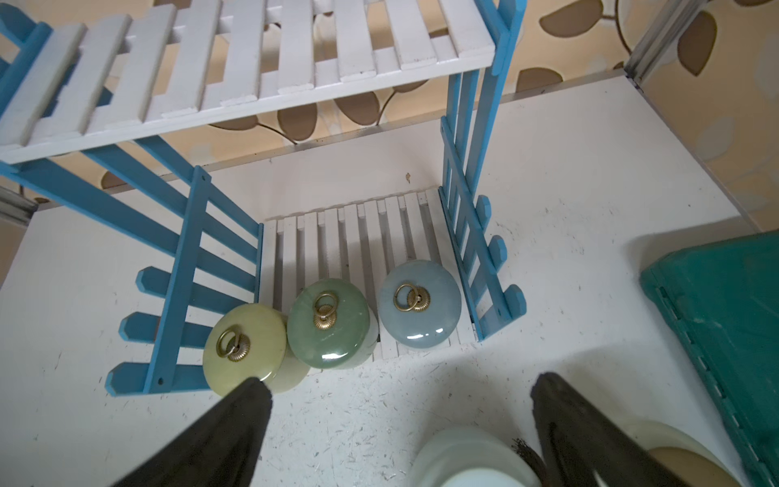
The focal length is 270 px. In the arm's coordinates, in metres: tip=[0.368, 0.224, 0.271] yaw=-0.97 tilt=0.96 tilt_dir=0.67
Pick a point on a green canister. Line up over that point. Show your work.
Green canister: pixel (329, 325)
Going straight down, the gripper lands at: (420, 395)
Error right in the picture ≈ -0.080 m
Error up in the picture ≈ 0.053 m
Picture right, in the arm's axes = (cos(yaw), sin(yaw)) = (cos(-0.97), sin(-0.97)) = (0.565, -0.825)
Picture up, in the arm's axes = (-sin(yaw), cos(yaw)) = (0.825, 0.565)
Move = error right * picture right + error up * picture up = -0.080 * (0.565, -0.825) + 0.053 * (0.825, 0.565) = (-0.001, 0.096) m
Goal = tip + move = (0.368, 0.224) + (-0.001, 0.096) = (0.367, 0.320) m
Length of the move = sqrt((-0.001)^2 + 0.096^2) = 0.096 m
Lined up before the move (within 0.02 m)? 0.096 >= 0.02, so no
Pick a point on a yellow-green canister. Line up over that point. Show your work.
Yellow-green canister: pixel (244, 341)
Going straight down, the gripper lands at: (420, 395)
Error right in the picture ≈ -0.157 m
Error up in the picture ≈ 0.040 m
Picture right, in the arm's axes = (cos(yaw), sin(yaw)) = (cos(-0.97), sin(-0.97)) = (0.565, -0.825)
Picture up, in the arm's axes = (-sin(yaw), cos(yaw)) = (0.825, 0.565)
Move = error right * picture right + error up * picture up = -0.157 * (0.565, -0.825) + 0.040 * (0.825, 0.565) = (-0.056, 0.152) m
Goal = tip + move = (0.368, 0.224) + (-0.056, 0.152) = (0.312, 0.376) m
Length of the move = sqrt((-0.056)^2 + 0.152^2) = 0.162 m
Lined up before the move (within 0.02 m)? 0.162 >= 0.02, so no
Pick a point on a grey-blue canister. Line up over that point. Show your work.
Grey-blue canister: pixel (418, 309)
Going straight down, the gripper lands at: (420, 395)
Error right in the picture ≈ 0.004 m
Error up in the picture ≈ 0.066 m
Picture right, in the arm's axes = (cos(yaw), sin(yaw)) = (cos(-0.97), sin(-0.97)) = (0.565, -0.825)
Picture up, in the arm's axes = (-sin(yaw), cos(yaw)) = (0.825, 0.565)
Move = error right * picture right + error up * picture up = 0.004 * (0.565, -0.825) + 0.066 * (0.825, 0.565) = (0.057, 0.034) m
Goal = tip + move = (0.368, 0.224) + (0.057, 0.034) = (0.425, 0.258) m
Length of the move = sqrt(0.057^2 + 0.034^2) = 0.066 m
Lined up before the move (within 0.02 m)? 0.066 >= 0.02, so no
